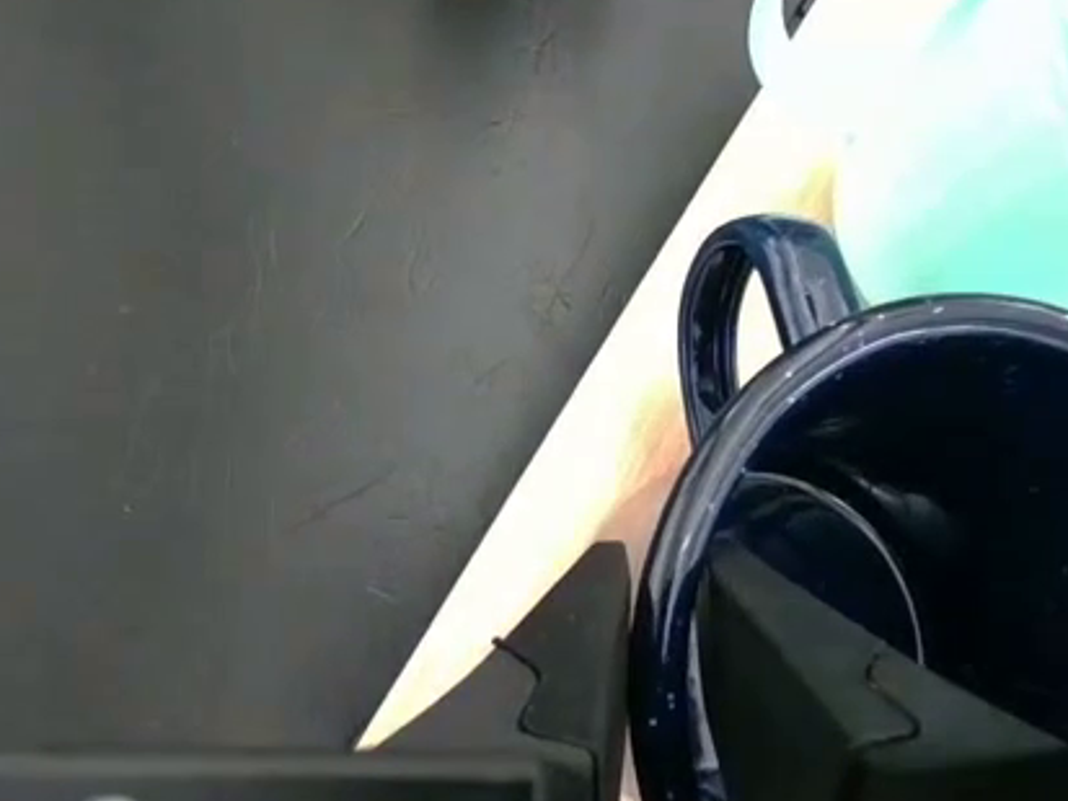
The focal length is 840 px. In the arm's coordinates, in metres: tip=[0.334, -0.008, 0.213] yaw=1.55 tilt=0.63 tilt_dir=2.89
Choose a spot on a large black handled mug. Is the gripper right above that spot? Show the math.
Large black handled mug: pixel (1017, 569)
Going straight down, the gripper lands at: (510, 619)
Error right in the image ≈ 0.077 m
Error up in the image ≈ 0.004 m
Image right, in the arm's axes = (cos(yaw), sin(yaw)) = (cos(1.55), sin(1.55)) = (0.021, 1.000)
Image up, in the arm's axes = (-sin(yaw), cos(yaw)) = (-1.000, 0.021)
Move = error right × image right + error up × image up = 0.077 × (0.021, 1.000) + 0.004 × (-1.000, 0.021) = (-0.002, 0.077) m
Goal = tip + move = (0.334, -0.008) + (-0.002, 0.077) = (0.332, 0.069) m
Length of the move = √((-0.002)² + 0.077²) = 0.077 m
Lined up (within 0.02 m)? 0.077 ≥ 0.02, so no
